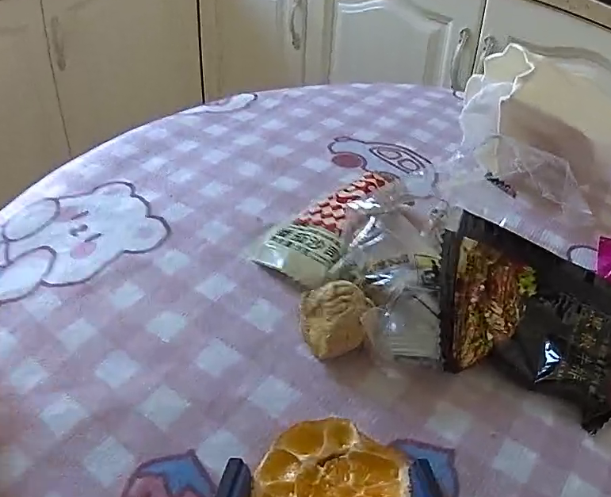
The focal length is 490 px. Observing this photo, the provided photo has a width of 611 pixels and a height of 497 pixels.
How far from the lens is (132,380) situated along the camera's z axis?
14.8 centimetres

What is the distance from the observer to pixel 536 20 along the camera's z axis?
670 millimetres

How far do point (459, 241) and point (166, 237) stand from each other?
120 millimetres

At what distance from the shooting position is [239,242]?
0.668ft

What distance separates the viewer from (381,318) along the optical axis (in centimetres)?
15.1

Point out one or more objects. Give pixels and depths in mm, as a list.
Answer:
- flattened orange peel (326, 485): 113 mm

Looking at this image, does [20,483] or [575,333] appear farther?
[575,333]

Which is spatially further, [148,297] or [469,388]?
[148,297]

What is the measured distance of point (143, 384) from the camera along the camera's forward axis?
14.7cm

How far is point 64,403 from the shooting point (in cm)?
14.0

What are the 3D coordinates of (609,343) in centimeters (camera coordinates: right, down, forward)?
(10.4, 2.8, 14.3)

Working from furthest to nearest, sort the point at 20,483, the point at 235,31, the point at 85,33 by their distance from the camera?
the point at 235,31
the point at 85,33
the point at 20,483

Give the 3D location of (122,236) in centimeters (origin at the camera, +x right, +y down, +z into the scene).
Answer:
(-8.1, -0.8, 20.8)

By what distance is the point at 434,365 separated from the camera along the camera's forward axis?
152 millimetres

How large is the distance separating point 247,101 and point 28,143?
99.4cm

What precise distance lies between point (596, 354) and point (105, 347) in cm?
16.9

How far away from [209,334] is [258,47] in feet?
3.73

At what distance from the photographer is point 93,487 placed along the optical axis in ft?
0.39
